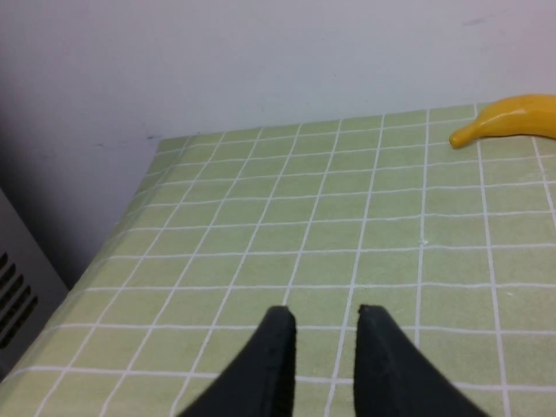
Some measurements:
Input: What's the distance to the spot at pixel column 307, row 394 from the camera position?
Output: 294 mm
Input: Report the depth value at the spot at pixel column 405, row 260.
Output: 366 mm
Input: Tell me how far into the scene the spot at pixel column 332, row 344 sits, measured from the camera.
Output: 320 mm
